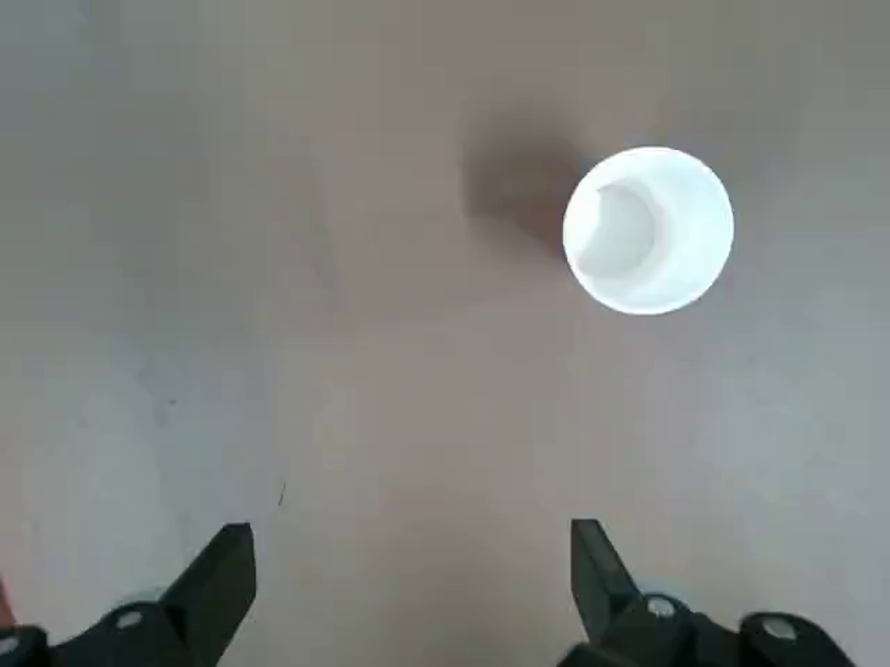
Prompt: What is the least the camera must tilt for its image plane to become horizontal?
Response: ~11°.

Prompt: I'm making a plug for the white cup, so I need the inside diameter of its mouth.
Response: ~2.6 inches.

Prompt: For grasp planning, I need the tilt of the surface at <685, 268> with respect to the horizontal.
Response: ~84°.

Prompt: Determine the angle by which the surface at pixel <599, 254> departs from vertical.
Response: ~85°.

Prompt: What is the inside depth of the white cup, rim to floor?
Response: ~3.3 inches.

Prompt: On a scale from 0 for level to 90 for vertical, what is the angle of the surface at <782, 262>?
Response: ~0°.

